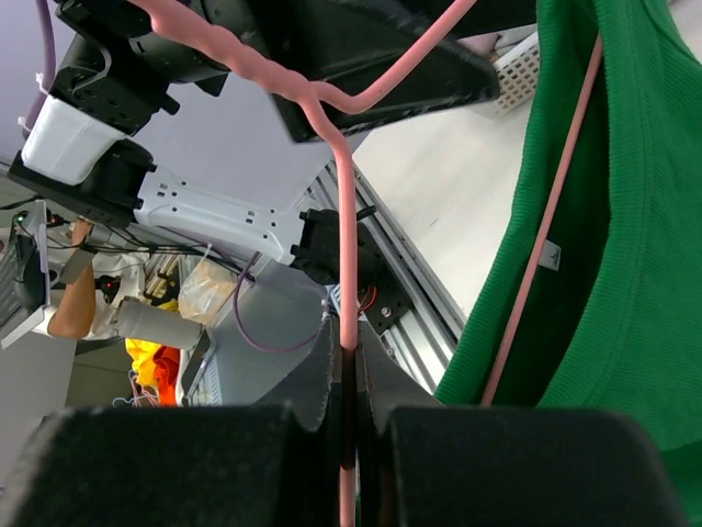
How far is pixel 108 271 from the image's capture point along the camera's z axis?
1.506 meters

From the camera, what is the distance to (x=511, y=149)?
54.8cm

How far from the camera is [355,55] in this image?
0.162 m

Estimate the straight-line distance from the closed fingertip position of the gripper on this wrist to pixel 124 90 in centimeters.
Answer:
22.9

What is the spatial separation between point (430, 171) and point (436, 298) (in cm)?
20.2

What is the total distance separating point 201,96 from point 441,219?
437 millimetres

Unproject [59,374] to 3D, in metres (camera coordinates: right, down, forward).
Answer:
(-1.638, 0.591, 2.352)

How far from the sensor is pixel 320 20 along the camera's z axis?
6.21 inches

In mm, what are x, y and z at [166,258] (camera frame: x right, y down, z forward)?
(-604, -31, 1366)

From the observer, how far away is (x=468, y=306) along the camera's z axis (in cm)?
51.3

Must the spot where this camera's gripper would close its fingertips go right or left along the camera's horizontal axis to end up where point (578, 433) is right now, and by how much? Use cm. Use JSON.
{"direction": "right", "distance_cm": 1.9}

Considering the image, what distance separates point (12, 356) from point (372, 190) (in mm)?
2358

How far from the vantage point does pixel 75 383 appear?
8.359 ft

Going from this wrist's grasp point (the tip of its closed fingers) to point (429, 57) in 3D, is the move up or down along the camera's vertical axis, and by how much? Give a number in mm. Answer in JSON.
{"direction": "up", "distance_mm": 94}

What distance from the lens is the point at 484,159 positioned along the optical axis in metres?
0.576

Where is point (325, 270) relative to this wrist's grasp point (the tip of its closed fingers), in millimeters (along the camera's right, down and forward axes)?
(-37, -16, 409)

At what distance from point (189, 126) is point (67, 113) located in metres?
0.416

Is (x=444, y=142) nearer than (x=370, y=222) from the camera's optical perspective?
Yes

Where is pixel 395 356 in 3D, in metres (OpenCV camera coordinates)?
(0.053, 0.116, 0.569)

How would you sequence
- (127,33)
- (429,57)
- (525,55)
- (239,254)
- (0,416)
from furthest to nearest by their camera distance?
(0,416), (239,254), (525,55), (127,33), (429,57)

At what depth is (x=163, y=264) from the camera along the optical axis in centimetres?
135.1

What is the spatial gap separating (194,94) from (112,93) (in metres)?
0.460

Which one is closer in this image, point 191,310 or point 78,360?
point 191,310

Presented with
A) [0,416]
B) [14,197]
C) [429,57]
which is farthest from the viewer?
[0,416]

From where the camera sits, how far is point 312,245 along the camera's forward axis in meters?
0.544

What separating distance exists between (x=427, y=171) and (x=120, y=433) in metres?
0.648

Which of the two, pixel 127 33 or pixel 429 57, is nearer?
pixel 429 57
